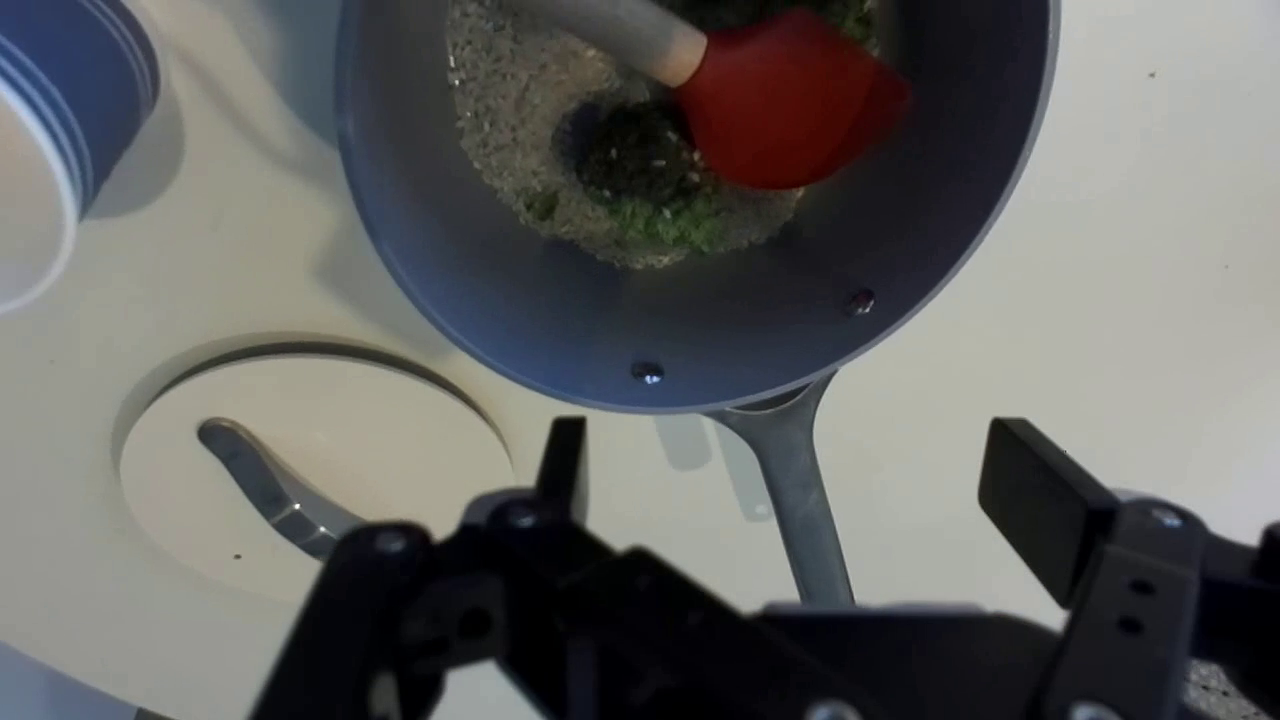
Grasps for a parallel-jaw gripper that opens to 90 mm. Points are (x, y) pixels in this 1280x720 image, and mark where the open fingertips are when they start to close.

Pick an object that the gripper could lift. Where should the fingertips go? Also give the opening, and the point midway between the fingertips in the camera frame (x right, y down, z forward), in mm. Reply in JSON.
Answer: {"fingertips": [[235, 510], [331, 461]], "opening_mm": 62, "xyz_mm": [-187, 64, 379]}

